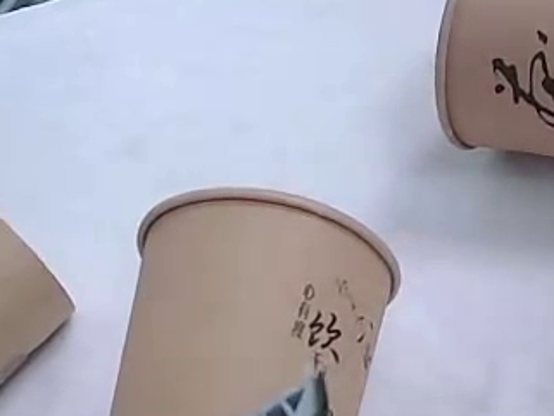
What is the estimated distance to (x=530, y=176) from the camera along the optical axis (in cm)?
26.2

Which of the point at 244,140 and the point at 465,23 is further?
the point at 244,140

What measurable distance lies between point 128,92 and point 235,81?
0.071 m

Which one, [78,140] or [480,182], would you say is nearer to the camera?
[480,182]

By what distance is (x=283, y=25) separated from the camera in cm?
42.3

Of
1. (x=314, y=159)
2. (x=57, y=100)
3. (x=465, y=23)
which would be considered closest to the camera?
(x=465, y=23)

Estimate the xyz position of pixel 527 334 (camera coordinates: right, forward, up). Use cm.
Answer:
(7.3, 22.1, -3.7)

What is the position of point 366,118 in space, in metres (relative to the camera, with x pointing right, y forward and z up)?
(0.038, 0.333, 0.038)

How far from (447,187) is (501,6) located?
0.072 meters

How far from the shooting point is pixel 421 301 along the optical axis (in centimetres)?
24.6

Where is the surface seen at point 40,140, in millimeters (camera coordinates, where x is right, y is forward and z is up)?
(-126, 442, 36)

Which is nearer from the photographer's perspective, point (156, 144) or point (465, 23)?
point (465, 23)

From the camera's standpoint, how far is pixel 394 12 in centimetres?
38.8

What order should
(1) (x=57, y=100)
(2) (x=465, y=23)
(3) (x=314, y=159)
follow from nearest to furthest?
1. (2) (x=465, y=23)
2. (3) (x=314, y=159)
3. (1) (x=57, y=100)

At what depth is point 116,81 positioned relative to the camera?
0.454 m

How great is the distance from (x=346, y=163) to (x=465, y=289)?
9.4 cm

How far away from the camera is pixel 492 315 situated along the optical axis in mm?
230

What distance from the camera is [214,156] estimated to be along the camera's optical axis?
0.367m

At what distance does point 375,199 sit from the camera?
11.52 inches

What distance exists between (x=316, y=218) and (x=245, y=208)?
17 millimetres

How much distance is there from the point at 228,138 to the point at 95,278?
88 millimetres

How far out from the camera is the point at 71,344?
0.310 meters

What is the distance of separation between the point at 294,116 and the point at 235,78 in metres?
0.059
